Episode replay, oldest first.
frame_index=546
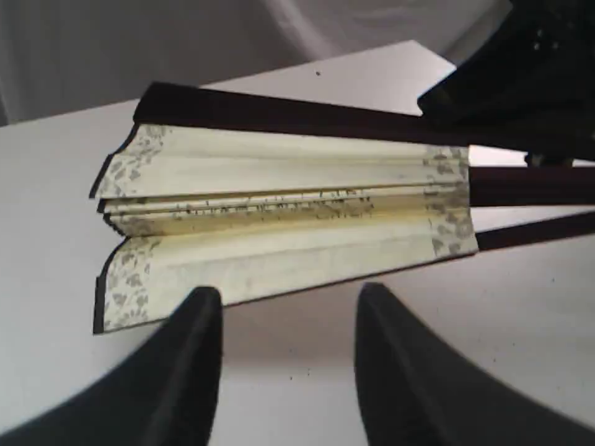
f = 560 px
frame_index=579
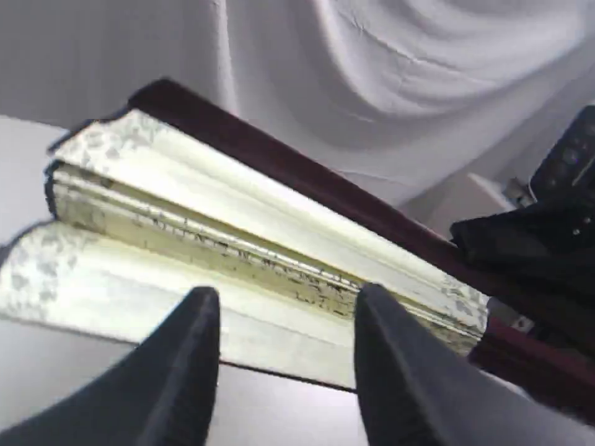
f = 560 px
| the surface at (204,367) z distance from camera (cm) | 10.0 |
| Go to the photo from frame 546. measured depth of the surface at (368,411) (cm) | 10.7 |
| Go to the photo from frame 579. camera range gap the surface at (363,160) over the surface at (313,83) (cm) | 30.4 |
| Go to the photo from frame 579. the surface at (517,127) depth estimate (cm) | 205.8 |
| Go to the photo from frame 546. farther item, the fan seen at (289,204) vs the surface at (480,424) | fan seen at (289,204) |
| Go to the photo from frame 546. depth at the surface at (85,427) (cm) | 6.6 |
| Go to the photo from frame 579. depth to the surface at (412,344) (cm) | 9.1 |
